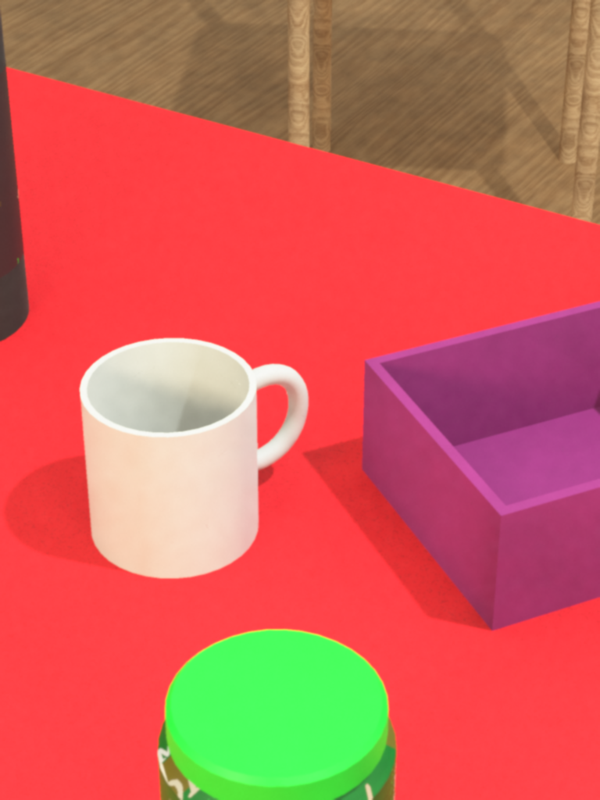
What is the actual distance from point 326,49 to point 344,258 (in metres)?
1.708

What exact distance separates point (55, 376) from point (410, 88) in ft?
6.992

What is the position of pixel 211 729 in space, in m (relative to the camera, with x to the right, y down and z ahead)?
(-0.029, 0.108, 0.609)

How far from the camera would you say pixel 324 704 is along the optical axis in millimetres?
618

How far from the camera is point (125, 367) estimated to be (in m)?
0.900

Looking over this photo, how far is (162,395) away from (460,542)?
0.168 meters

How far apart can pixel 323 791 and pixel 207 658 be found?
67mm

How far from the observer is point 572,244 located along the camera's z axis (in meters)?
1.145

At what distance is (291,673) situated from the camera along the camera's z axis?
63.1cm

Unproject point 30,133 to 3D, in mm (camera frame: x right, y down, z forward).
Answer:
(-185, -182, 1271)

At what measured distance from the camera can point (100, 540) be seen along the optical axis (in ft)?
2.928

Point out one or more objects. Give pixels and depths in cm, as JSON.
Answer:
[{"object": "mug", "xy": [179, 476], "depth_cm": 84.9}]

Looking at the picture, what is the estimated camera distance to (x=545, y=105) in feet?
9.909

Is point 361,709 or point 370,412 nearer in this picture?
point 361,709

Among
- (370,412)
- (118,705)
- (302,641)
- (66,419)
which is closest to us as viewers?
(302,641)

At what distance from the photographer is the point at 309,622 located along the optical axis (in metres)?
0.856

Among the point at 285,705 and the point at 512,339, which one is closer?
the point at 285,705

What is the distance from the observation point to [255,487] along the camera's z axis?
894 millimetres
